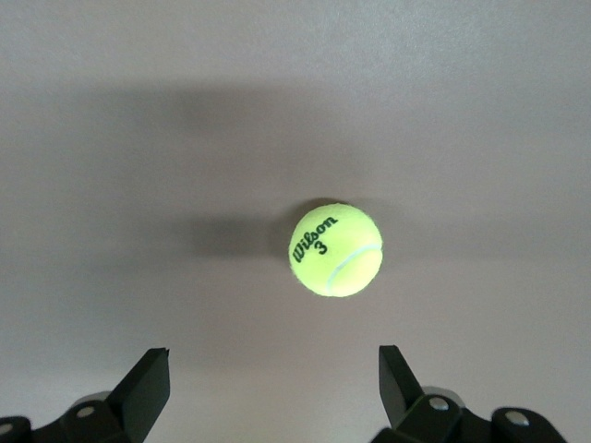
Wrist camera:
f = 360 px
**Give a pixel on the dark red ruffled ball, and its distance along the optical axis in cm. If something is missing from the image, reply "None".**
None

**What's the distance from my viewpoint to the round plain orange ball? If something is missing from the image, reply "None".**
None

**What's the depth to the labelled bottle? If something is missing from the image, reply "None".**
None

